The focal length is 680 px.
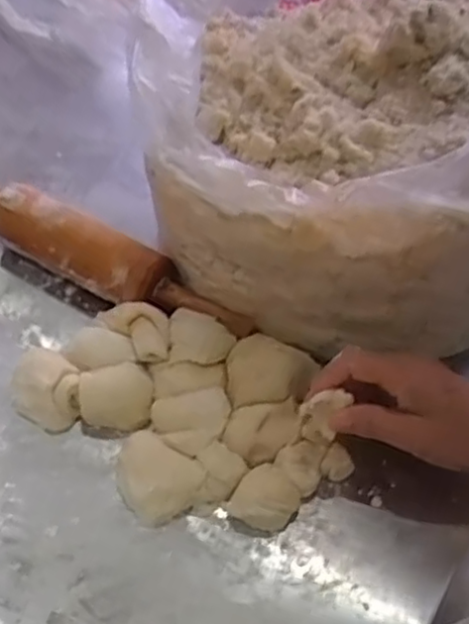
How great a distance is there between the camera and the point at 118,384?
523 mm

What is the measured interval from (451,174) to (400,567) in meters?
0.26

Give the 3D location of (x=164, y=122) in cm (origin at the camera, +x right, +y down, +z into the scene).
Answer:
(-4.4, -11.5, 45.4)

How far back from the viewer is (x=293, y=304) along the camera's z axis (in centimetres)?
51.6

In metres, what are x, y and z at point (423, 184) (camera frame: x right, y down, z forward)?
(0.109, -0.071, 0.415)

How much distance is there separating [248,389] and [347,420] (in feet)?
0.28

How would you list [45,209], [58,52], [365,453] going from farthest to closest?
[58,52], [45,209], [365,453]

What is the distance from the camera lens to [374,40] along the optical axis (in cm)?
54.6

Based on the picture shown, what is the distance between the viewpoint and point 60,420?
516mm

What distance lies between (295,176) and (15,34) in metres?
0.52

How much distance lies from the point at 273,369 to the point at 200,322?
73 mm

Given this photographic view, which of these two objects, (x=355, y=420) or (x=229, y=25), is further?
(x=229, y=25)

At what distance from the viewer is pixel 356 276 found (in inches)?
18.40

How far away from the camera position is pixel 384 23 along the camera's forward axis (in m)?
0.55

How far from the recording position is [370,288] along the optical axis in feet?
1.56

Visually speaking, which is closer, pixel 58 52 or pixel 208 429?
pixel 208 429

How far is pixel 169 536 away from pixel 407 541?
0.17m

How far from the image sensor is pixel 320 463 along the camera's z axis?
0.49 m

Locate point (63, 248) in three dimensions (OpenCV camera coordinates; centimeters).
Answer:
(-14.2, -5.0, 58.3)

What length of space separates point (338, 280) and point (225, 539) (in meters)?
0.20

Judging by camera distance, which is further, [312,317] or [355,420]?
[312,317]

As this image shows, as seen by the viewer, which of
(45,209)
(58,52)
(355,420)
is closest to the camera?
(355,420)

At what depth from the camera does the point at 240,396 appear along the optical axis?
0.51 meters
